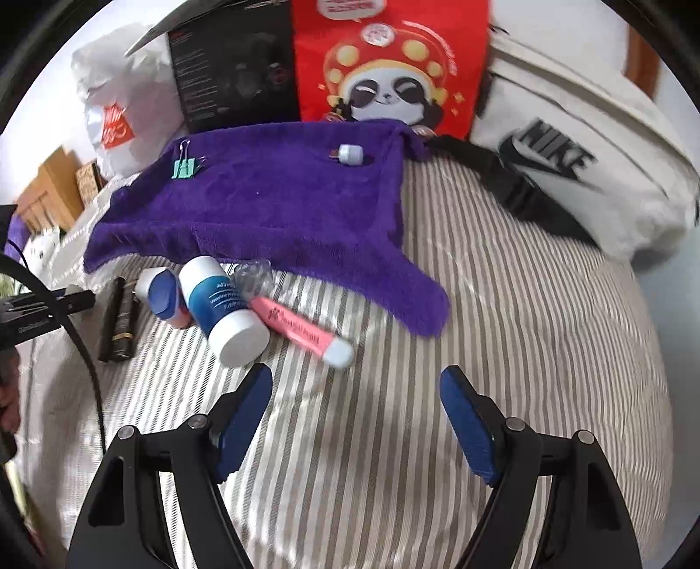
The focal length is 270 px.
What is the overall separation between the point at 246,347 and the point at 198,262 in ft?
0.228

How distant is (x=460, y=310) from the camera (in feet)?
0.579

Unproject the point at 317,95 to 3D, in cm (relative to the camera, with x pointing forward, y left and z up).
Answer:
(27.2, 4.9, 25.9)

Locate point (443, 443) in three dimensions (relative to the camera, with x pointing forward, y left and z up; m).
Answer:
(0.129, -0.049, -0.082)

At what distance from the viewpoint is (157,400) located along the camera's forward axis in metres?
0.138

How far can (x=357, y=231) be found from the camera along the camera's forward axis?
0.211 m

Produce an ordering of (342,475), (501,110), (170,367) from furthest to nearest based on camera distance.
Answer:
(501,110), (170,367), (342,475)

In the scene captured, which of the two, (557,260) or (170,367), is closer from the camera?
(170,367)

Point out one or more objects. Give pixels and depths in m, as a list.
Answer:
- blue-labelled bottle [223, 307]: 0.141 m

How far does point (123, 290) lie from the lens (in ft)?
0.580

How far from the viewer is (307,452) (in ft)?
0.420

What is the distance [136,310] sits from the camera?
6.89 inches

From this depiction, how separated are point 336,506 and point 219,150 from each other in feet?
1.355

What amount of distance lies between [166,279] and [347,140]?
246mm

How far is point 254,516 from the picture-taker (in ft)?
0.340

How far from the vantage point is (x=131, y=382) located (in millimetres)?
143

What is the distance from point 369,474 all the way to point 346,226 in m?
0.179

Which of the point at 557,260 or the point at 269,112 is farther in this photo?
the point at 269,112
